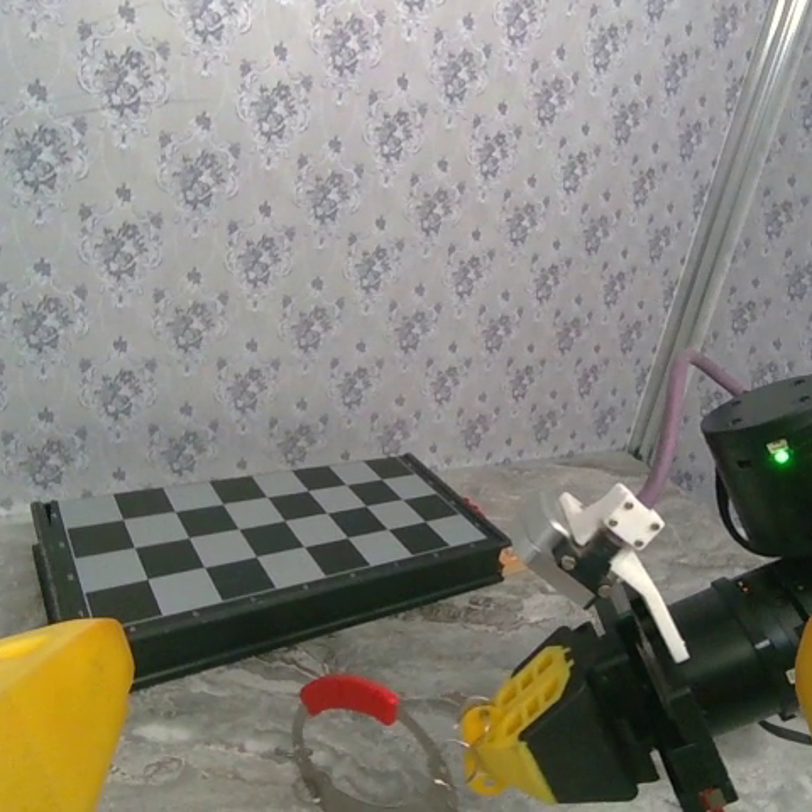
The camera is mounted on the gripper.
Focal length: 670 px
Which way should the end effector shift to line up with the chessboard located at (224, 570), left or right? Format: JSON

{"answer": "left"}

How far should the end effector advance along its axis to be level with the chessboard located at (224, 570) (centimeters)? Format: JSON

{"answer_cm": 32.0}

